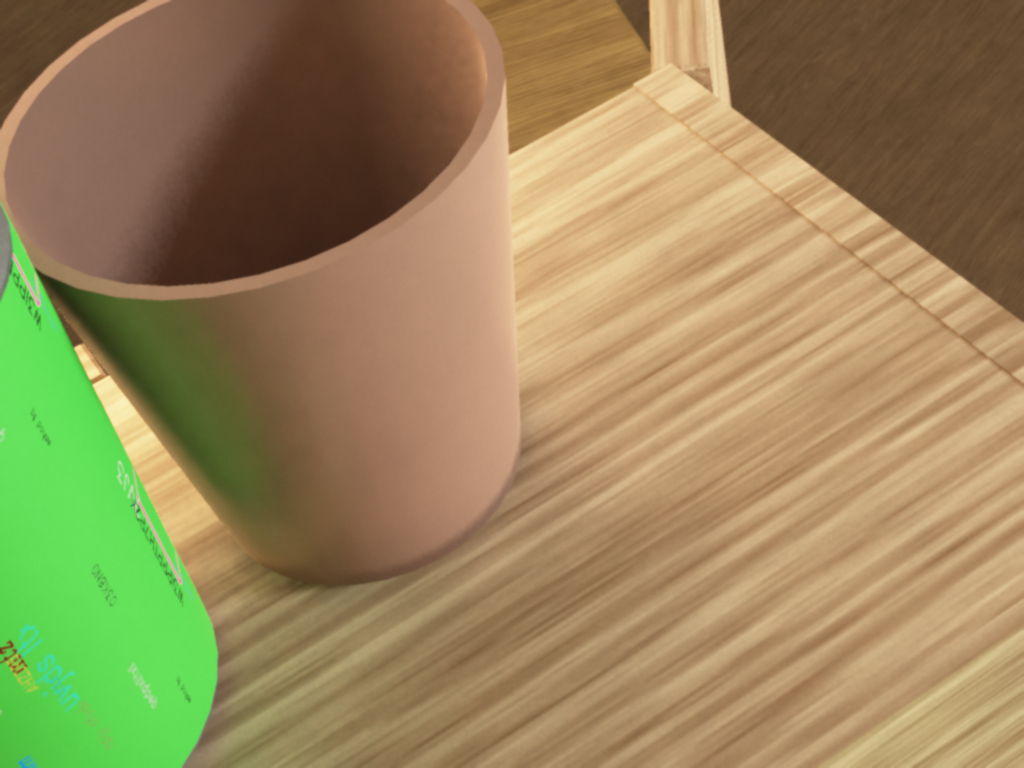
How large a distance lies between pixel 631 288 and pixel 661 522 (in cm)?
6.5

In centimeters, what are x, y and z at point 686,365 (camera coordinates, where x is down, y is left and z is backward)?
(-0.4, -3.5, -37.0)

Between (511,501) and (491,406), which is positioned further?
(511,501)

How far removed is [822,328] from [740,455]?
3.7cm

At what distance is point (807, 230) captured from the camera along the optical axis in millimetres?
391

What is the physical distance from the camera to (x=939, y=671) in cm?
31.0

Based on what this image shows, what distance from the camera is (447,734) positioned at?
32.0 cm

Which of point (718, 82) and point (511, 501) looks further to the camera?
point (718, 82)

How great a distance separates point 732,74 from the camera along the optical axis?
8.024ft

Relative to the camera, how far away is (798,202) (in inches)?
15.62

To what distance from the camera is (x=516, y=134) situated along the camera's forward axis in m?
1.697

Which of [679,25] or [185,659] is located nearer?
[185,659]

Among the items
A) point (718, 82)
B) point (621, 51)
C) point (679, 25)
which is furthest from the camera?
point (621, 51)

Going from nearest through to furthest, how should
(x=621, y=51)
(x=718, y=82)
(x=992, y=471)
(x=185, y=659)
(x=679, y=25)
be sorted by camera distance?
(x=185, y=659), (x=992, y=471), (x=679, y=25), (x=718, y=82), (x=621, y=51)

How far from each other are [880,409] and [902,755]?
70mm

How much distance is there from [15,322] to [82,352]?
0.485 feet

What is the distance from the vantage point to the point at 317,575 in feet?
1.132

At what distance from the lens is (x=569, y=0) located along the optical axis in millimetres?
1829

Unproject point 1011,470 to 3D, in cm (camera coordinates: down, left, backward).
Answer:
(1.6, -9.2, -33.7)

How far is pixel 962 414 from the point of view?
0.348m

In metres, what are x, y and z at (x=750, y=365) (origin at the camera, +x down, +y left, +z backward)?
(-0.004, -0.048, -0.367)

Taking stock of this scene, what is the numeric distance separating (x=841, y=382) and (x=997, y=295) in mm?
1792

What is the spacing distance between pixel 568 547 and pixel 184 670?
7.5 centimetres
